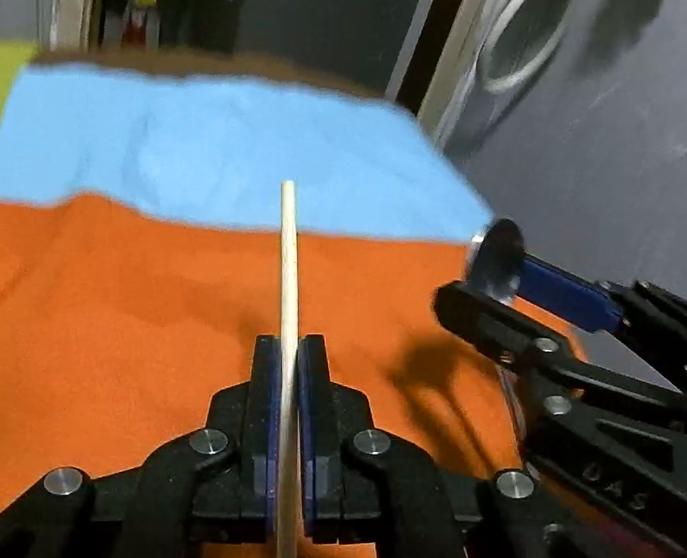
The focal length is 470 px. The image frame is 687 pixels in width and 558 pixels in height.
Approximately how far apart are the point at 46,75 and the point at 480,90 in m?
0.84

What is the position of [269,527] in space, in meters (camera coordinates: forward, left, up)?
(0.070, 0.011, -0.042)

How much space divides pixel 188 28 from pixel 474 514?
1492mm

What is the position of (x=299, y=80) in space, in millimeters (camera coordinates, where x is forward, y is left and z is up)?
(414, 39, 188)

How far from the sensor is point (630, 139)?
66.9cm

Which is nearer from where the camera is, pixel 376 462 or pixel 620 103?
pixel 376 462

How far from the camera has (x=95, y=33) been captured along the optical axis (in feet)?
4.33

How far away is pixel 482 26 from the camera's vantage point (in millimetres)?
773

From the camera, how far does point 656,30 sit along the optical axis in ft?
1.88

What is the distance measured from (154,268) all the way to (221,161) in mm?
98

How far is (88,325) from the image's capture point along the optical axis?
17.3 cm

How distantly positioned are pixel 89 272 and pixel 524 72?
847mm

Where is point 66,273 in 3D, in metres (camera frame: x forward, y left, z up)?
(0.181, 0.121, 0.000)

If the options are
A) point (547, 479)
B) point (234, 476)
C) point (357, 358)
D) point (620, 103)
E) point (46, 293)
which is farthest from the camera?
point (620, 103)

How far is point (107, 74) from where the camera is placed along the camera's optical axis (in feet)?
0.99

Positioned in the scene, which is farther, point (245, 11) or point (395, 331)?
point (245, 11)

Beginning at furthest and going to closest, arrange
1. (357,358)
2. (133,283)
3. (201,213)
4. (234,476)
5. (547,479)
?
(201,213) → (357,358) → (133,283) → (547,479) → (234,476)

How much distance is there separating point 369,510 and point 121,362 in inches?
5.31

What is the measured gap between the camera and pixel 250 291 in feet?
0.73

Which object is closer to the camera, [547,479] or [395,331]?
[547,479]

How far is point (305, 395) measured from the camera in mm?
98

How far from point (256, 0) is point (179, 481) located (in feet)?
3.53

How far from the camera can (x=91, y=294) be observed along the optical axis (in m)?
0.18
